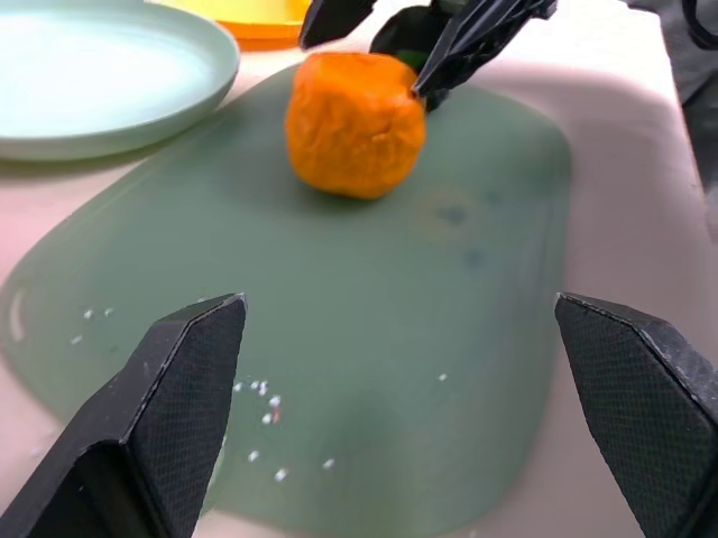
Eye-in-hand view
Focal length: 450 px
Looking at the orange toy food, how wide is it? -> Approximately 6.3 centimeters.
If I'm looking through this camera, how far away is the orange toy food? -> About 18.4 centimeters from the camera.
